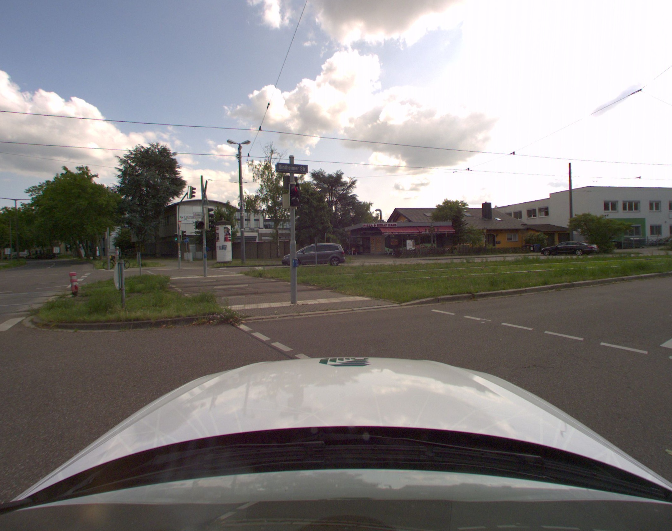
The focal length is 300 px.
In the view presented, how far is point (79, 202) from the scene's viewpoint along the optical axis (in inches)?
1454

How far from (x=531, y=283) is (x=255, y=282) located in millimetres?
10106

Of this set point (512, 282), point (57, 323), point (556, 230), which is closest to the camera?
point (57, 323)

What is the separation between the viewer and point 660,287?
8734 mm

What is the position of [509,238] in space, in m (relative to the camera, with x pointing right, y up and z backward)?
(26.22, 4.13, -44.85)

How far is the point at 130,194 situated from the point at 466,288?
50222 mm

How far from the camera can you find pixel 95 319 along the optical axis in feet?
19.4

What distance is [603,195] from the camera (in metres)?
44.1

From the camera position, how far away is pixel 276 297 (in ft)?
28.2

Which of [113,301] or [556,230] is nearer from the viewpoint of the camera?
[113,301]

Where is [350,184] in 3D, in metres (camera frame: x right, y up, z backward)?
(3.20, 17.66, -65.27)

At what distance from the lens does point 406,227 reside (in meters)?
37.1

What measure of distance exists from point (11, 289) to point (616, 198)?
6578 cm

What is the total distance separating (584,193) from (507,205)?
49.6 feet

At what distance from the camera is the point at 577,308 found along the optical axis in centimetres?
658

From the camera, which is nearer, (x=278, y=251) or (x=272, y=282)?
(x=272, y=282)

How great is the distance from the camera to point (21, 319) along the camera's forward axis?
674 cm

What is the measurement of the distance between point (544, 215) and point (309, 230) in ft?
145

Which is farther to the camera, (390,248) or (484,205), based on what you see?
(484,205)

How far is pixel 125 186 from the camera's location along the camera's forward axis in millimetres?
42575

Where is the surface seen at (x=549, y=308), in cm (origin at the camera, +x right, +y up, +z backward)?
(469, -92, -663)

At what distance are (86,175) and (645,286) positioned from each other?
53335 millimetres

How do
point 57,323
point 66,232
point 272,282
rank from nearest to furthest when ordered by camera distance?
1. point 57,323
2. point 272,282
3. point 66,232
